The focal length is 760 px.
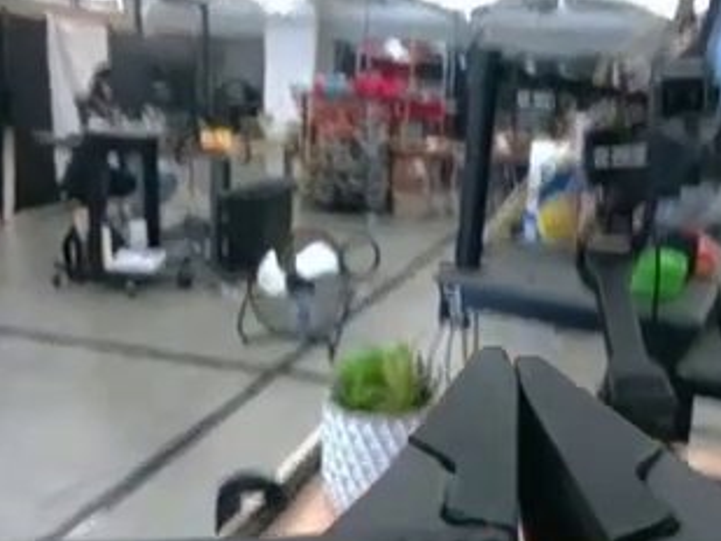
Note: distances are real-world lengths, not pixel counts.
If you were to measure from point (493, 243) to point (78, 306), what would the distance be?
110.25 inches

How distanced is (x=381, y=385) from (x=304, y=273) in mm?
3117

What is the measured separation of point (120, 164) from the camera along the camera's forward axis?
4.416 metres

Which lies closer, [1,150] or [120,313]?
[120,313]

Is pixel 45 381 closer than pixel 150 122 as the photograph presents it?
Yes

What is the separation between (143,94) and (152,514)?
291.3 cm

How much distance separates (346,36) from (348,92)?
13.71 inches

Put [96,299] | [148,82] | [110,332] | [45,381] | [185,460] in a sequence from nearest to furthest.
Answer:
[185,460]
[45,381]
[110,332]
[96,299]
[148,82]

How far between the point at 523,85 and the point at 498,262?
0.323 meters

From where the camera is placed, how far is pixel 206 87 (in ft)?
15.757

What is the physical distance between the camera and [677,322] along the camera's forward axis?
1131 millimetres

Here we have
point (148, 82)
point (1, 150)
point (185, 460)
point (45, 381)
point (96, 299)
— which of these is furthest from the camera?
point (1, 150)

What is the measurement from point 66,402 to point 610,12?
3.599m

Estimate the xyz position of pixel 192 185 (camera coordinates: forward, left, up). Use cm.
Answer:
(484.1, 102.7, 53.1)

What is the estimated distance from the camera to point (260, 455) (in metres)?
2.472

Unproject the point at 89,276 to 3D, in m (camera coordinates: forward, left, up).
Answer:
(4.254, 1.437, -0.029)

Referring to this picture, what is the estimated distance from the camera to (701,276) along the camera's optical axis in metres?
1.340

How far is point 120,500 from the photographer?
2.264m

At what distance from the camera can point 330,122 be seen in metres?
4.962

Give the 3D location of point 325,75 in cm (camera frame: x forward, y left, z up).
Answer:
(489.3, 21.4, 125.2)

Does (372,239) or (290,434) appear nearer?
(290,434)

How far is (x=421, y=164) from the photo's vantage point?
4943 millimetres

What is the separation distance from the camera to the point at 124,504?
2.251 meters
